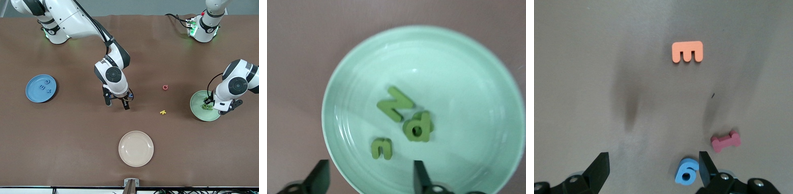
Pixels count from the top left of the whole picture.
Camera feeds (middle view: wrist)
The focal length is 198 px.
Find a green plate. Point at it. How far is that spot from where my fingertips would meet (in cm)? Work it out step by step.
Where the fingertips would meet: pixel (370, 175), depth: about 16.4 cm
Green plate: pixel (483, 78), depth: about 18.5 cm
Ahead = object depth - fingertip depth = 18.5 - 16.4 = 2.1 cm
Right of the fingertips: about 10.4 cm
Down from the fingertips: about -8.4 cm
Distance = sqrt(ahead^2 + right^2 + down^2) = sqrt(2.1^2 + 10.4^2 + (-8.4)^2) = 13.5 cm
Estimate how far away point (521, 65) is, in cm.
18.6
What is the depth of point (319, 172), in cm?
13.3
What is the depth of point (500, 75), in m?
0.170
